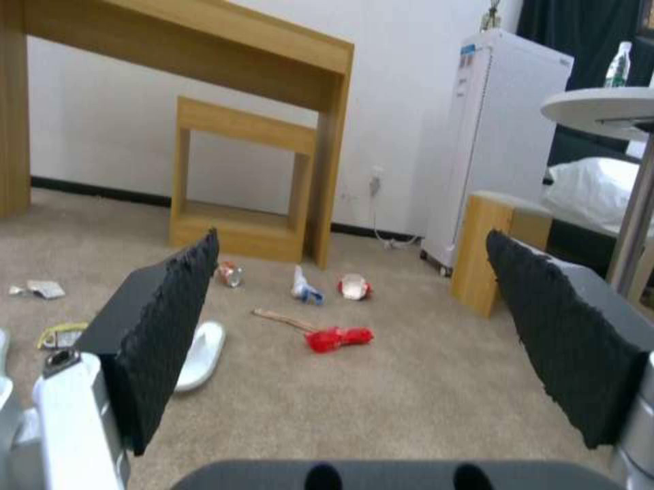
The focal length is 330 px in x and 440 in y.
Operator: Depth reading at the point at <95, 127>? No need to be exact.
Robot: 1.7 m
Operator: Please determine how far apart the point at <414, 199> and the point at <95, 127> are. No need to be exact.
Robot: 2.0 m
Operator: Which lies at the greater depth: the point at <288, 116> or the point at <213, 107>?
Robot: the point at <288, 116>
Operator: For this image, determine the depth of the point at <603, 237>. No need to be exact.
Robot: 2.1 m
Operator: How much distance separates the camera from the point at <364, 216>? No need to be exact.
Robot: 2.3 m
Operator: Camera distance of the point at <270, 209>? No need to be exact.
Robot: 2.1 m
